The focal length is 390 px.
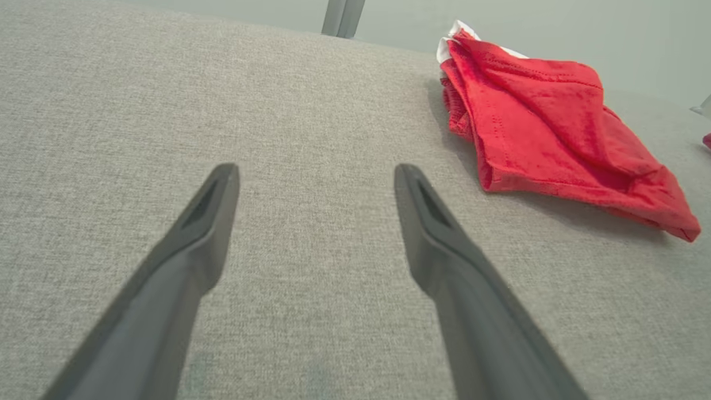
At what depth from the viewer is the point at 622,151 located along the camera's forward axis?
0.265 meters

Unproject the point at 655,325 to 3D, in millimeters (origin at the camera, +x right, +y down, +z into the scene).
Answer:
(163, 68, 235)

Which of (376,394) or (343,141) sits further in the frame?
(343,141)

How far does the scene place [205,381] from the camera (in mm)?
146

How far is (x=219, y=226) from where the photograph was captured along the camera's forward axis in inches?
3.28

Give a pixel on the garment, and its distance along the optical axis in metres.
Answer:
(551, 128), 0.272 metres

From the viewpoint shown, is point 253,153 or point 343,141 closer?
point 253,153

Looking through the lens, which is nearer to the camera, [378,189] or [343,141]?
[378,189]

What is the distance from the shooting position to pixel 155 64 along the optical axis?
26.2 cm

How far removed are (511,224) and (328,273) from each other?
125 mm

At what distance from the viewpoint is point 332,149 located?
249 millimetres

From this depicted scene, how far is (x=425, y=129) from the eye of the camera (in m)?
0.297

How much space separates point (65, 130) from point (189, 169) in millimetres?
76

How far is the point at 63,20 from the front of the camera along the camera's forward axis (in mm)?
278

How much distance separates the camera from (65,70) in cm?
23.0

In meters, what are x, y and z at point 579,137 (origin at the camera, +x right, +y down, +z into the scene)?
(0.144, -0.041, 0.264)

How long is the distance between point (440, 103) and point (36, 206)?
0.966 feet

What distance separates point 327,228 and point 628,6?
3.026ft
